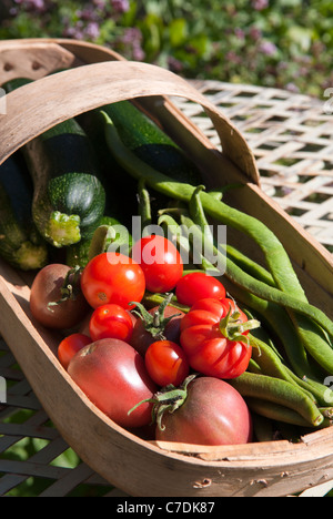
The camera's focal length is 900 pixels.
The actual distance between the green bean at (x=212, y=209) and the spot at (x=209, y=438) is close to 0.227 metres.
The distance separating the green zucchini at (x=151, y=143) and the heirloom tomato at (x=207, y=416) is roughly 0.321 metres.
The camera is separated from the green bean at (x=212, y=209) by 0.744 metres.
From the lens, the heirloom tomato at (x=207, y=416) is about 0.582 metres away.
The green zucchini at (x=151, y=143) sits 0.823 metres from the camera.
Along the camera's viewing axis, the spot at (x=188, y=248) is 0.715 metres out.
In camera coordinates, the spot at (x=129, y=331) has a depth of 0.647 metres.
